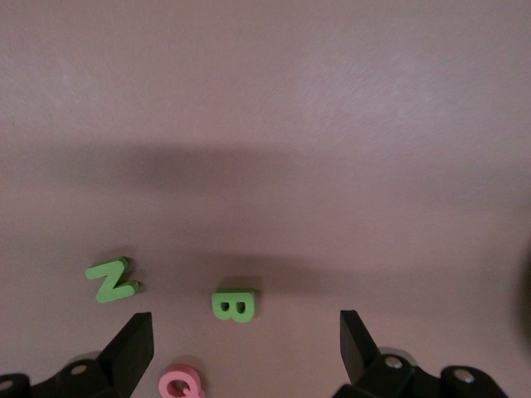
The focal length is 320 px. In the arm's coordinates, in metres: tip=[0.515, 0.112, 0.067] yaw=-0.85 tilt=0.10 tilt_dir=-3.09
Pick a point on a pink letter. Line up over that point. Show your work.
Pink letter: pixel (180, 385)
Going straight down, the gripper lands at: (257, 263)
Gap right in the picture ≈ -0.064 m
Gap up in the picture ≈ -0.105 m
Picture right, in the arm's axes = (cos(yaw), sin(yaw)) = (cos(-0.85), sin(-0.85)) = (0.660, -0.751)
Picture up, in the arm's axes = (-sin(yaw), cos(yaw)) = (0.751, 0.660)
Move = gap right × picture right + gap up × picture up = -0.064 × (0.660, -0.751) + (-0.105) × (0.751, 0.660) = (-0.121, -0.021) m
Goal = tip + move = (0.515, 0.112) + (-0.121, -0.021) = (0.394, 0.091) m
Distance to move = √((-0.121)² + (-0.021)²) = 0.123 m
Lined up before moving (within 0.02 m)? 0.123 ≥ 0.02, so no
